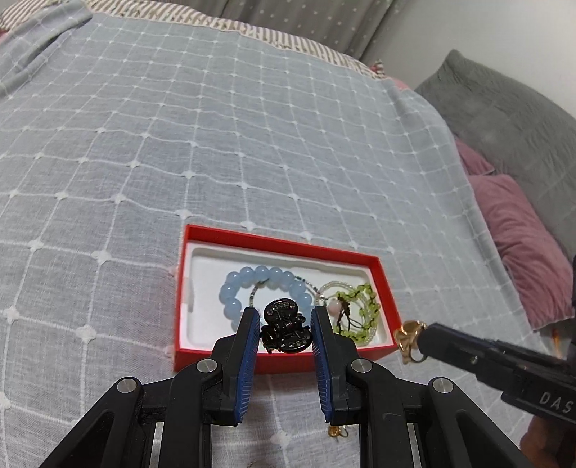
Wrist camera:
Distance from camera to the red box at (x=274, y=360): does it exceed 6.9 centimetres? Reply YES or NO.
YES

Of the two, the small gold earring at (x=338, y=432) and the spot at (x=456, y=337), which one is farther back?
small gold earring at (x=338, y=432)

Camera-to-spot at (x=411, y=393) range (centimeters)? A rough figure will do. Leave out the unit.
7

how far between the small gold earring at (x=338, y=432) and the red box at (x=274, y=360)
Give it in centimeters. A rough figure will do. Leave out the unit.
10

